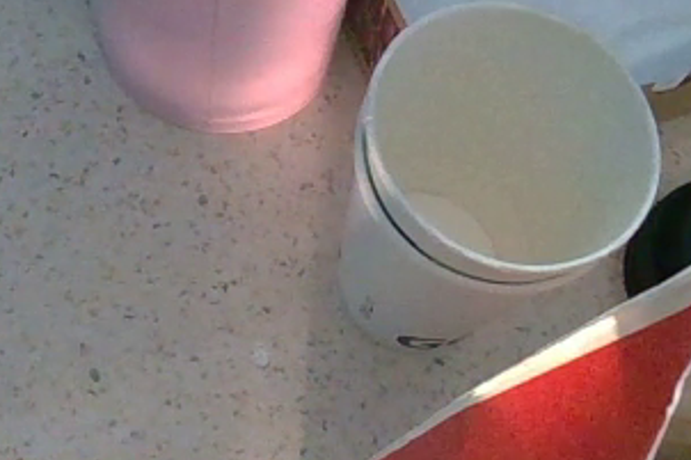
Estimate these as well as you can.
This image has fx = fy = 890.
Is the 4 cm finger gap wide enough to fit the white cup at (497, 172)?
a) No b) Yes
a)
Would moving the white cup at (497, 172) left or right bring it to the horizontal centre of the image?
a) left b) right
a)
